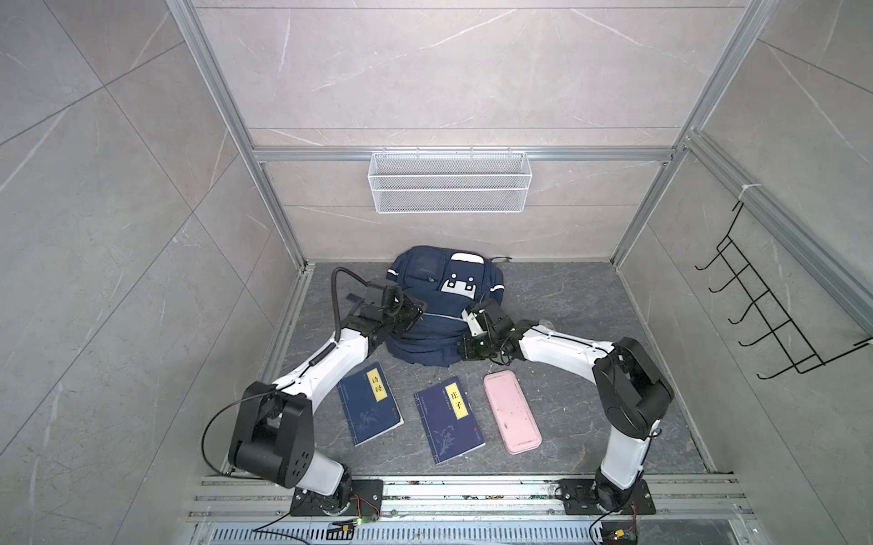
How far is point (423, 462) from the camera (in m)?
0.803
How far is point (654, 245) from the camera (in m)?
1.069
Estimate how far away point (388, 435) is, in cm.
83.8
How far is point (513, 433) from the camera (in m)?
0.819
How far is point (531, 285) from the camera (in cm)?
116.3
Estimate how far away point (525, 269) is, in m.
1.208
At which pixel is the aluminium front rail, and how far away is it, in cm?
(379, 507), 73.8 cm
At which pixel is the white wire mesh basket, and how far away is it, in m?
(401, 182), 0.915 m
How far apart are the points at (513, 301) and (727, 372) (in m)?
0.570
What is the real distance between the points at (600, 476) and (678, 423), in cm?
35.5
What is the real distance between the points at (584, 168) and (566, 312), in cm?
44.8
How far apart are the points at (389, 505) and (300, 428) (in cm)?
44.1
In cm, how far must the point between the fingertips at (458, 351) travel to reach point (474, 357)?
10.6
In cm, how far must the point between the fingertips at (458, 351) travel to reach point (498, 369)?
13.3
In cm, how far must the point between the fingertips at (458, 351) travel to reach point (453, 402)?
13.6
